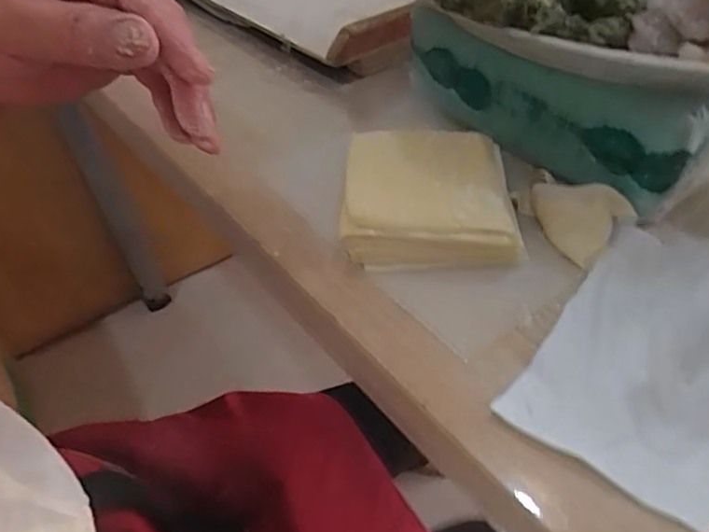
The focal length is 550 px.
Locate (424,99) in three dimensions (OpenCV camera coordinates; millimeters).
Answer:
(56, -130, 430)

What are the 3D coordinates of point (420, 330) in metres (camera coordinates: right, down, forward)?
(0.034, 0.033, 0.282)

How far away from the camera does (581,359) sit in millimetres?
262

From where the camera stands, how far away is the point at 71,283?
1.18m

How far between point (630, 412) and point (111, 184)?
3.331 feet

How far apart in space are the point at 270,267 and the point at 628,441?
1.05 meters

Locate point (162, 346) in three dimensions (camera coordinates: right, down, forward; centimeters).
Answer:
(-42.2, 17.9, 127.3)

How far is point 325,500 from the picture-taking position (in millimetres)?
452

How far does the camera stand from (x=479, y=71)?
36.7 centimetres

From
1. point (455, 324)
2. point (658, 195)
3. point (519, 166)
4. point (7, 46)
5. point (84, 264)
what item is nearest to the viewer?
point (7, 46)

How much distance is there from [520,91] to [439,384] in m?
0.20

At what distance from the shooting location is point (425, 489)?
0.53 meters

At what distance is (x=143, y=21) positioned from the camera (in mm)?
215

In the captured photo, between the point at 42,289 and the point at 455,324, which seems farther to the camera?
the point at 42,289

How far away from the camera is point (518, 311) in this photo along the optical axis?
0.941 ft

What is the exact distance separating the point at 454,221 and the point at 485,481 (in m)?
0.13

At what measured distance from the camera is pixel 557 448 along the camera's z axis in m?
0.23

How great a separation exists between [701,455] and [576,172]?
0.605 feet

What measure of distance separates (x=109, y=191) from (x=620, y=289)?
995 millimetres

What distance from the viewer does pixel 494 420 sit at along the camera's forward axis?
9.52 inches

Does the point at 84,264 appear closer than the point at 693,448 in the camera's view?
No

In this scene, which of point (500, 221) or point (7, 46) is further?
point (500, 221)

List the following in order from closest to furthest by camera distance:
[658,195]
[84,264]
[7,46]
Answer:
[7,46], [658,195], [84,264]
